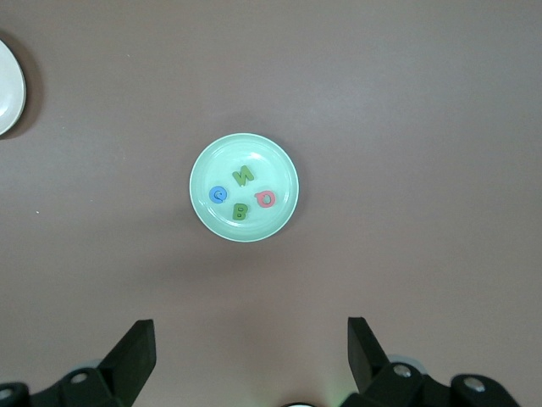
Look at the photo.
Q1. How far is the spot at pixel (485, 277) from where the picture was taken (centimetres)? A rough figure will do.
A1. 63 centimetres

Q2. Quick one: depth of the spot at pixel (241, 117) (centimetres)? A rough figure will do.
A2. 60 centimetres

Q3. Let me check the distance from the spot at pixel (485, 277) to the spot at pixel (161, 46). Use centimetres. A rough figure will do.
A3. 75 centimetres

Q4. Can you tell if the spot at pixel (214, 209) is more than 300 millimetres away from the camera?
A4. Yep

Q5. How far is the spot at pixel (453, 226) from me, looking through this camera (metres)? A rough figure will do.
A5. 0.61 metres

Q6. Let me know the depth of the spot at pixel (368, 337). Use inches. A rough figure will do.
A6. 5 inches

